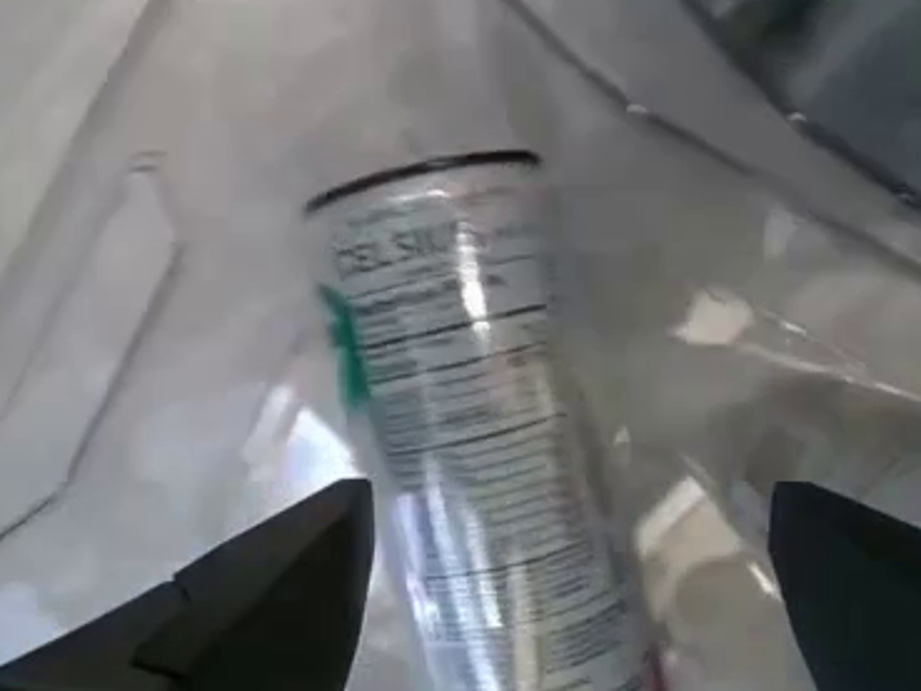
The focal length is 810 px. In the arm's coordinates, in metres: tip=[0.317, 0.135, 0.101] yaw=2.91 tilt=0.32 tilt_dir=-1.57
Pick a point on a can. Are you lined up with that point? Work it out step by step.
Can: at (502, 555)
Where the gripper would land: (583, 459)
Offset right in the image ≈ -0.016 m
Offset up in the image ≈ -0.019 m
Image right, in the arm's axes = (cos(yaw), sin(yaw)) = (cos(2.91), sin(2.91)) = (-0.973, 0.230)
Image up, in the arm's axes = (-sin(yaw), cos(yaw)) = (-0.230, -0.973)
Move = offset right × image right + offset up × image up = -0.016 × (-0.973, 0.230) + (-0.019) × (-0.230, -0.973) = (0.020, 0.015) m
Target = tip + move = (0.317, 0.135) + (0.020, 0.015) = (0.337, 0.150) m
Distance to move = √(0.020² + 0.015²) = 0.025 m
Lined up (within 0.02 m)? 0.025 ≥ 0.02, so no
